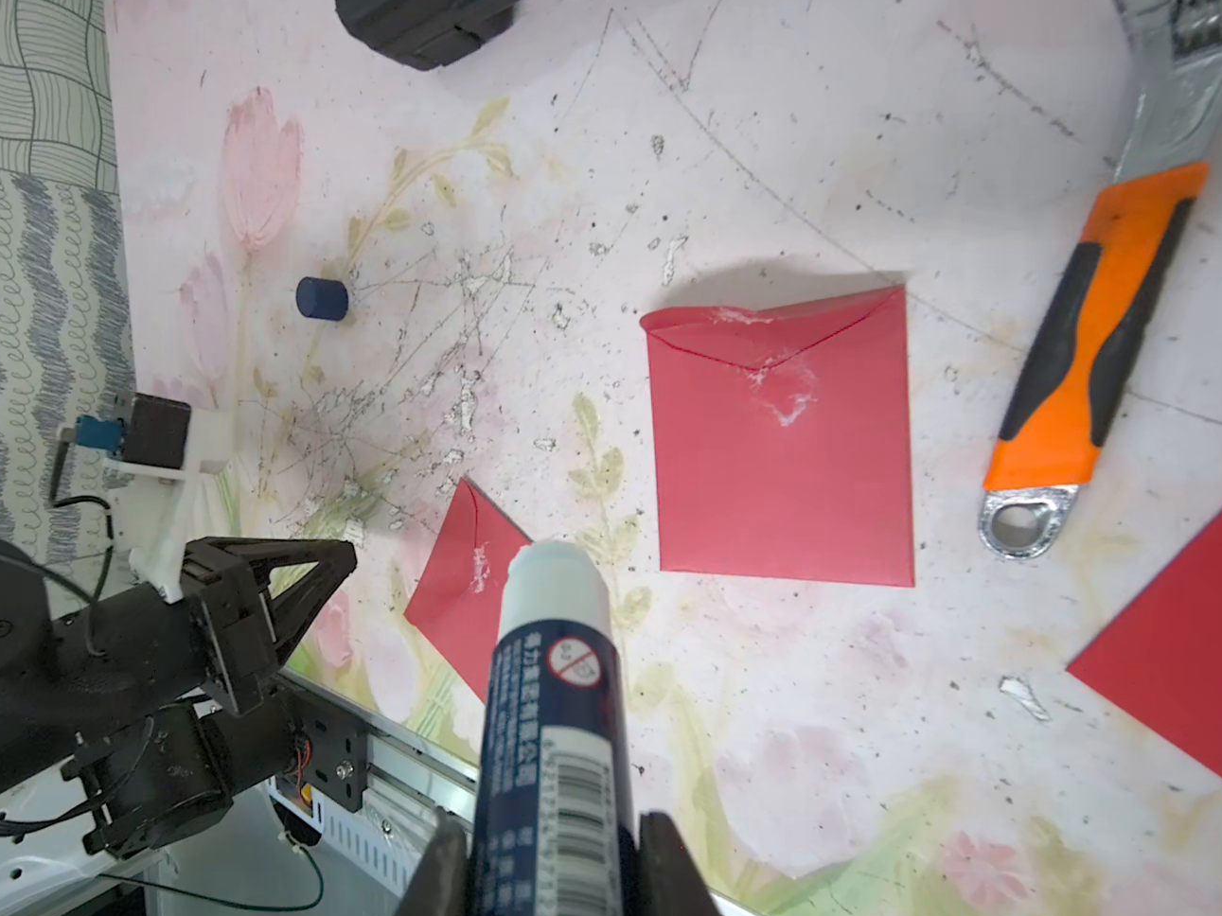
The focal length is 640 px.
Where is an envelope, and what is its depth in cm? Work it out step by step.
Position in the image: (782, 415)
Edge pixels: (654, 447), (909, 436)
Size in pixels = sqrt((909 - 654)^2 + (447 - 436)^2) = 255 px
Actual size ≈ 10.7 cm
Distance from the camera = focal length * actual size / size in pixels = 640 * 10.7 / 255 = 26.9 cm
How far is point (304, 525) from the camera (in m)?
0.501
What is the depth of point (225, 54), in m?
0.486
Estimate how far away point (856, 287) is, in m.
0.250
